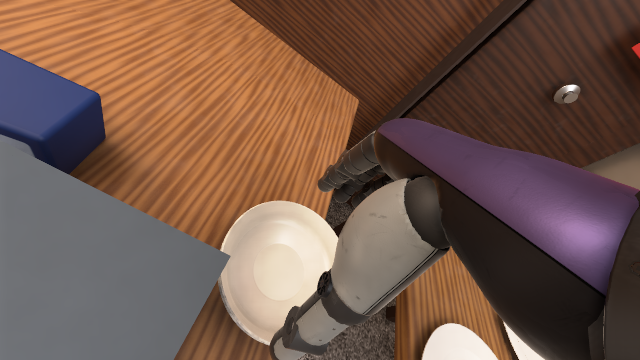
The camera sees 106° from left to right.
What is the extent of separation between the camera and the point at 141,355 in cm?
16.7

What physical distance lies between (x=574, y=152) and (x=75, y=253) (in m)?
1.498

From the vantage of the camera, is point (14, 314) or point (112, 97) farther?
point (112, 97)

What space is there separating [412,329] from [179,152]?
0.488 metres

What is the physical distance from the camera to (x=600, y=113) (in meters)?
0.889

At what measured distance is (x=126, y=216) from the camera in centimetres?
20.4

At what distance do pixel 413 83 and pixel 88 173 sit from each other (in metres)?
1.150

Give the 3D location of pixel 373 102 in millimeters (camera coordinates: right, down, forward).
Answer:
(266, -386, 1207)

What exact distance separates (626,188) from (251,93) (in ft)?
1.992

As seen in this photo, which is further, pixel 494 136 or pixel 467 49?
pixel 494 136

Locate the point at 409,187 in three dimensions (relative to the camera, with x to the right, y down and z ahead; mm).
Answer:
(48, 4, 129)

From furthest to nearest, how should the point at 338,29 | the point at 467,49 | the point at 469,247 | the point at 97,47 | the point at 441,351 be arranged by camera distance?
the point at 338,29 → the point at 467,49 → the point at 97,47 → the point at 441,351 → the point at 469,247

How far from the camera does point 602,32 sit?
0.742m

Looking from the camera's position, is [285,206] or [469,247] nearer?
[469,247]

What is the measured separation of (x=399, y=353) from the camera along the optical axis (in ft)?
1.281

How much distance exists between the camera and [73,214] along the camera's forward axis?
0.187 metres

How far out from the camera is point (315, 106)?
2.300 ft

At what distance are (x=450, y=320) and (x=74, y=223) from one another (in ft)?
1.847

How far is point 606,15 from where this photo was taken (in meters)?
0.715

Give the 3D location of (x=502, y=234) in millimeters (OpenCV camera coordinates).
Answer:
(61, 18, 82)

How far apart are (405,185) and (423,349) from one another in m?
0.396

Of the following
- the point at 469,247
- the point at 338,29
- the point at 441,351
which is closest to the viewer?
the point at 469,247

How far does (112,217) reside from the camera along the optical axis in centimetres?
19.9
